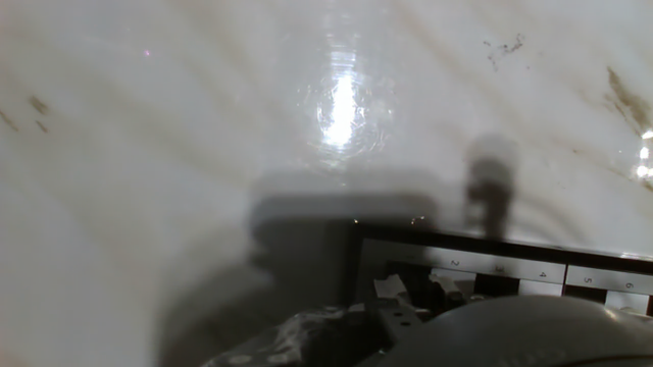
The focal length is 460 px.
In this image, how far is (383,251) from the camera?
8.97 inches

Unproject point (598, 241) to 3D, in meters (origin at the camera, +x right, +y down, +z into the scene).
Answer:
(0.143, 0.029, 0.250)

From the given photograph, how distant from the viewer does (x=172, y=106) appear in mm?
234

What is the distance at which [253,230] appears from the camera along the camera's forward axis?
0.239 m

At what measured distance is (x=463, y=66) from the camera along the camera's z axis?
24.1 centimetres

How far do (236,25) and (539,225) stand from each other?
189 mm

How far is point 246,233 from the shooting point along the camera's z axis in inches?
9.42

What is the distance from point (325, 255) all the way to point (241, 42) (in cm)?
11.8

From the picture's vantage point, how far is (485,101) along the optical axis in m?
0.243

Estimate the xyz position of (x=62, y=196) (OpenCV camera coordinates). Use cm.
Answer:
(-13.6, 0.5, 23.3)

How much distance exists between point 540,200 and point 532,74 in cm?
6.6

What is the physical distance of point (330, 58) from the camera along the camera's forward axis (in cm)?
23.7

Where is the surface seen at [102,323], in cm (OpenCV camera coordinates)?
(-11.8, 7.0, 23.8)

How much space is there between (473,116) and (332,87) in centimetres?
7.6

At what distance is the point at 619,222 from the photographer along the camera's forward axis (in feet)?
0.820

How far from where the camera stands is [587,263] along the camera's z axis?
0.771 ft

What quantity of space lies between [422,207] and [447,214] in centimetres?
1.4

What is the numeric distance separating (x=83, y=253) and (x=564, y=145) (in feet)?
0.840
